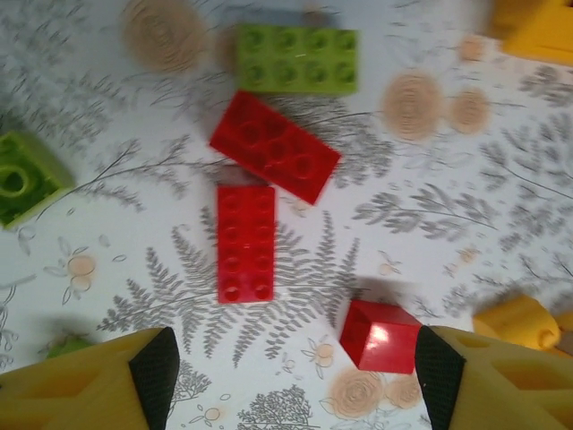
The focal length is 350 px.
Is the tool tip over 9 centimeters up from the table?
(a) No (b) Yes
b

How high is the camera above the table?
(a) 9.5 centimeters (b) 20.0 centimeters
b

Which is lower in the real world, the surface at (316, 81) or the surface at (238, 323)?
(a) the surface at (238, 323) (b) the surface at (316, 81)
a

